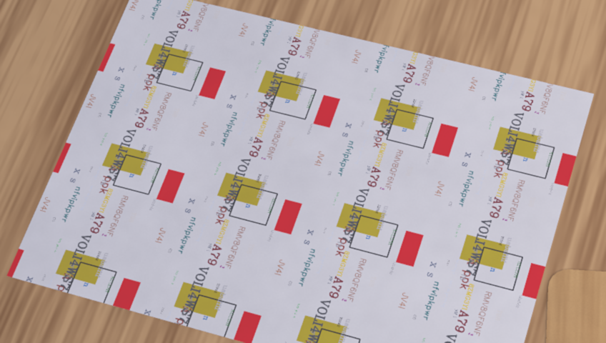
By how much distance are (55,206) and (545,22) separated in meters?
0.319

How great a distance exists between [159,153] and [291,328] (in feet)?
0.461

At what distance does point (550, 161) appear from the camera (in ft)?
3.044

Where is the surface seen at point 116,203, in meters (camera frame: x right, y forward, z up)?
(-0.110, 0.938, -0.019)

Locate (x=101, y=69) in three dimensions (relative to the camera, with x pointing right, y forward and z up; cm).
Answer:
(-12.5, 98.3, 6.3)

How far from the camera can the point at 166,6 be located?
3.284 ft

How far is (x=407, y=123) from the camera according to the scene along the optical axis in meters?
0.947

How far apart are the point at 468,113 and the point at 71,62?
249 mm

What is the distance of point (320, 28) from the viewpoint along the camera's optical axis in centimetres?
98.4

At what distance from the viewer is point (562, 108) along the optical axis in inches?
37.15

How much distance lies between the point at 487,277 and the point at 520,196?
56 mm

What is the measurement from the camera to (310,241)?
0.916 m

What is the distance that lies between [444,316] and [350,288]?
56 mm

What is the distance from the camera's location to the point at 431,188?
3.037 feet

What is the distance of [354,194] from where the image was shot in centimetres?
92.8

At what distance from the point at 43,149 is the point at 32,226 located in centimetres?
5.2

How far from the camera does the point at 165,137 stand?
3.137 feet

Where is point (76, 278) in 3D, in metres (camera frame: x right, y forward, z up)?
(-0.131, 0.917, -0.062)
